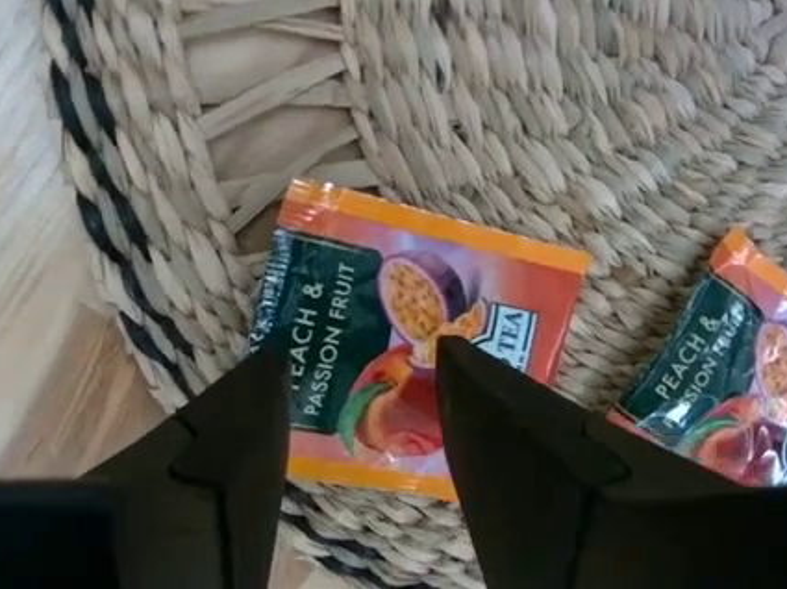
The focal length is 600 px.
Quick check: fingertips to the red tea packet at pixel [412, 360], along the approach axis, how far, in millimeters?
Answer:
22 mm
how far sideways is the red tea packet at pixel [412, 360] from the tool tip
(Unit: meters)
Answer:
right 0.012 m
